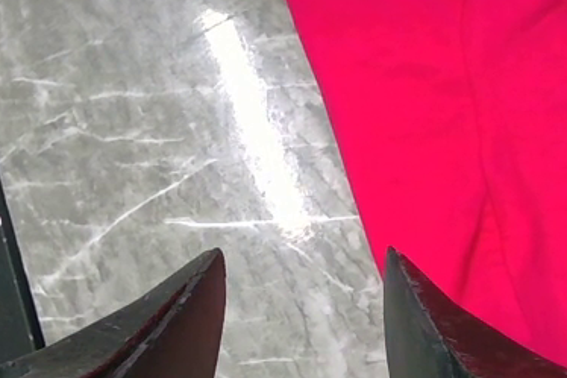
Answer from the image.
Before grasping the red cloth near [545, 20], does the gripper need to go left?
No
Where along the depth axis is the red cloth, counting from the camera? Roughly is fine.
Approx. 0.30 m
